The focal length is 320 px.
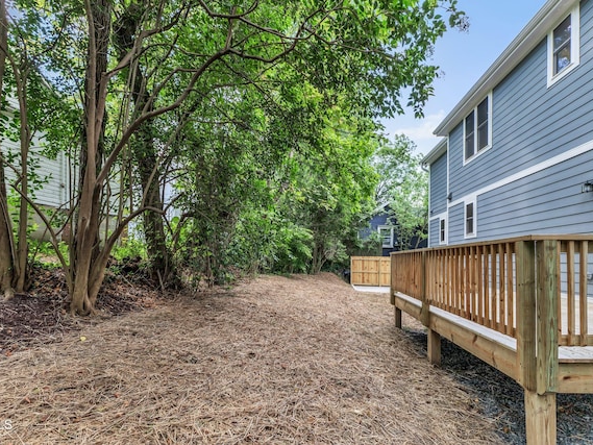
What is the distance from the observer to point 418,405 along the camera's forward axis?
2.32 m

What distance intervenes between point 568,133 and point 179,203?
5.97 meters

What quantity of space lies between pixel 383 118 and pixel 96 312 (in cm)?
410

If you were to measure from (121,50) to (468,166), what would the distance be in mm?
7734

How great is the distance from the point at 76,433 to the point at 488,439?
2.39 meters

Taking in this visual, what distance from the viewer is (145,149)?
4.35m

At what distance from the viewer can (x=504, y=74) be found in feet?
20.7

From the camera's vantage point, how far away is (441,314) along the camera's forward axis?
3197mm

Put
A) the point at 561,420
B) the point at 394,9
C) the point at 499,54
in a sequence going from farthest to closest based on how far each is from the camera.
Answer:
the point at 499,54, the point at 394,9, the point at 561,420

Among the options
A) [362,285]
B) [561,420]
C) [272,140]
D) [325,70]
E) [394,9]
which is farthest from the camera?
[362,285]

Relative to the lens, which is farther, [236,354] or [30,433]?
[236,354]

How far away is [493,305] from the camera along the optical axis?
2247mm

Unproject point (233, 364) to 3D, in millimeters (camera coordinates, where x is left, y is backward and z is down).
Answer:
(506, -2635, 1159)

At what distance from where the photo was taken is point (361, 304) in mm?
6969

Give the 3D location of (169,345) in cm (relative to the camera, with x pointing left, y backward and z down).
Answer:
(112, -287, 109)

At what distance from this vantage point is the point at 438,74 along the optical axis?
3.54m

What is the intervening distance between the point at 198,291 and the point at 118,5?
13.3ft

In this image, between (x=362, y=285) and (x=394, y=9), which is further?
(x=362, y=285)

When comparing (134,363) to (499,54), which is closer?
(134,363)

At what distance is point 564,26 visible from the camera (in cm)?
486

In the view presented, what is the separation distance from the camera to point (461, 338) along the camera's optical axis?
2710mm

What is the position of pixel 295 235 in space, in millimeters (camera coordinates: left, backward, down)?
(17, -9958, 391)

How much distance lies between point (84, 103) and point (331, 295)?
20.3 ft
